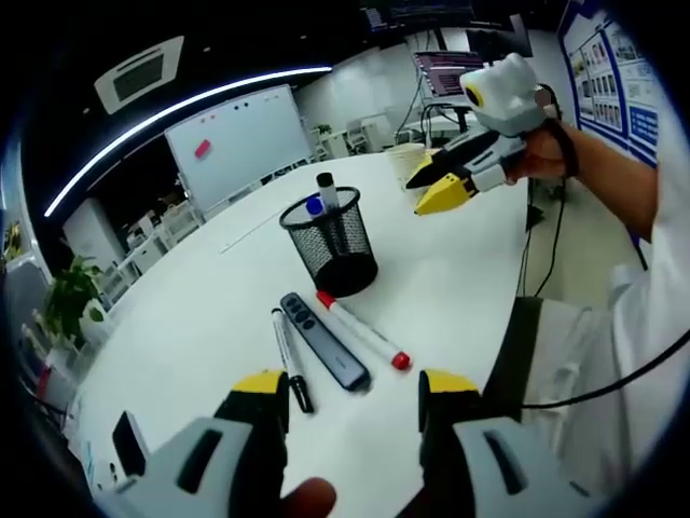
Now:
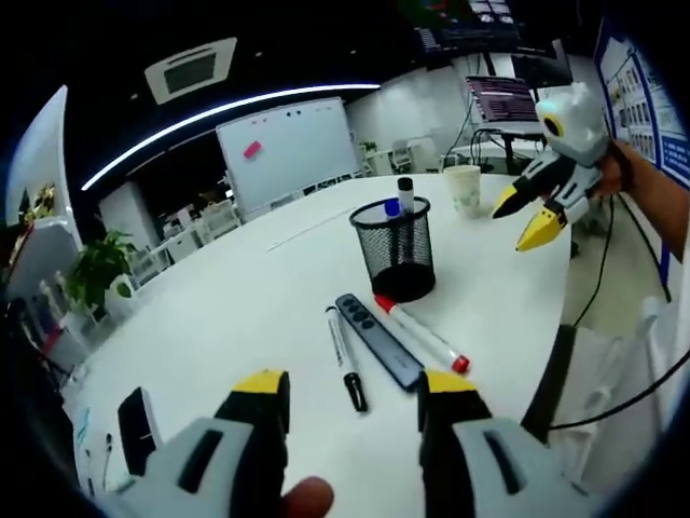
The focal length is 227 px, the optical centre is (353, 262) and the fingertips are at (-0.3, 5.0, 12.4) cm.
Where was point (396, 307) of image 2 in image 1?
[335, 303]
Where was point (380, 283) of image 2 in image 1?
[321, 279]
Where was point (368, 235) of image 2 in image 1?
[300, 235]
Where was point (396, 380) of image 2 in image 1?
[337, 380]
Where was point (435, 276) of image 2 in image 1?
[377, 266]
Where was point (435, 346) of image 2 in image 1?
[374, 344]
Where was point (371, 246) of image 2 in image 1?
[306, 245]
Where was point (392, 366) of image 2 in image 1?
[333, 366]
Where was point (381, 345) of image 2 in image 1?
[321, 345]
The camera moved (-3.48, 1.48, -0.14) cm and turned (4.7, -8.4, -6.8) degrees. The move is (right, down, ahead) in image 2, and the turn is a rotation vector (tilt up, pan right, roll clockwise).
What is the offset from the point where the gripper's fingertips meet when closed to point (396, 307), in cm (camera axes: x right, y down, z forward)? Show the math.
Match in image 1: (335, 303)
Lens distortion: small
Corrected for the turn = (335, 303) rotated by (-4.7, 8.4, 6.8) degrees = (362, 322)
Shift in x = 362 - 396 = -34 px
Pixels from centre = 362 - 353 = 9 px
Depth = (focal length · move right - pixels from centre · move ahead) / shift = (227 · (-3.48) - 9 · (-0.14)) / (-34) = (-789.96 - (-1.26)) / (-34) = -788.7 / (-34) = 23.2 cm
Right of the camera = (x - centre x) · depth / focal length = (396 - 353) · 23.2 / 227 = 4.4 cm
Down from the camera = (y - centre y) · depth / focal length = (307 - 262) · 23.2 / 227 = 4.6 cm
From the fingertips = (right, down, depth) - fingertips = (4.4, 4.6, 23.2) - (-0.3, 5.0, 12.4) = (4.7, -0.4, 10.8) cm
Between the fingers? no
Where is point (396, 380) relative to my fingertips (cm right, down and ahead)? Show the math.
Match in image 1: (337, 380)
Lens distortion: too large to triangulate
Depth ≈ 15.7 cm
Right of the camera ≈ 3.3 cm
Down from the camera ≈ 9.1 cm
From the fingertips = (right, down, depth) - fingertips = (3.3, 9.1, 15.7) - (-0.3, 5.0, 12.4) = (3.6, 4.1, 3.3) cm
Between the fingers? no
